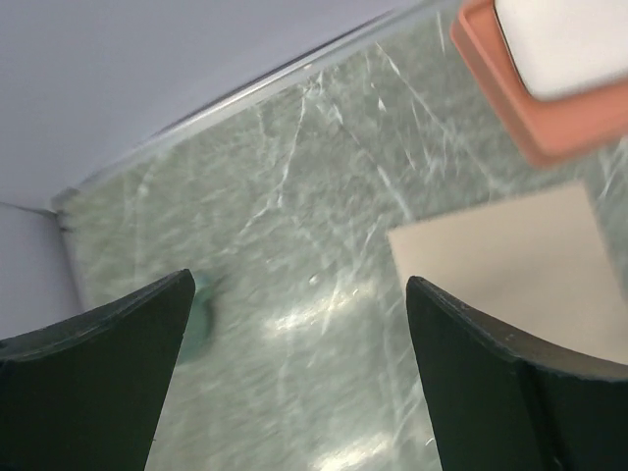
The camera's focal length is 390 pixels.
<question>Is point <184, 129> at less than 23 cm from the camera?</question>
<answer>no</answer>
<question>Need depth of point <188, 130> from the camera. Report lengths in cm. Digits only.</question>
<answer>57.6</answer>
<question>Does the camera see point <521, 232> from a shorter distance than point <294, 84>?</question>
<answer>yes</answer>
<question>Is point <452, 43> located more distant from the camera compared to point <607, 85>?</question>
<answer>yes</answer>
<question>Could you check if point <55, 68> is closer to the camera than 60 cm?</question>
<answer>yes</answer>
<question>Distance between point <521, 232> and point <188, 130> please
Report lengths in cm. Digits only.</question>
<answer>47.8</answer>
